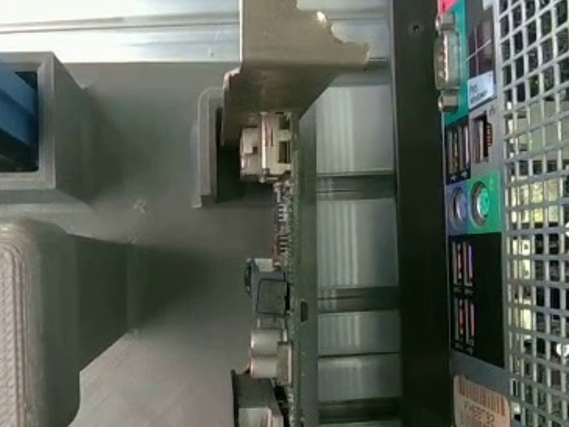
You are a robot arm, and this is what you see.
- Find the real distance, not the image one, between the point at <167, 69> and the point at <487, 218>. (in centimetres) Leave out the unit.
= 11.5
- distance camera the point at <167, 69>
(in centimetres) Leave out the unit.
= 21.2
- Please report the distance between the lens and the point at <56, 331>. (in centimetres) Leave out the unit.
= 7.1
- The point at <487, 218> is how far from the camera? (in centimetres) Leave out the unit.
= 17.7
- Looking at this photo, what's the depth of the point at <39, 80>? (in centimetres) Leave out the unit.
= 16.9
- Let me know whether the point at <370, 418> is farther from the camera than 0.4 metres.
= no
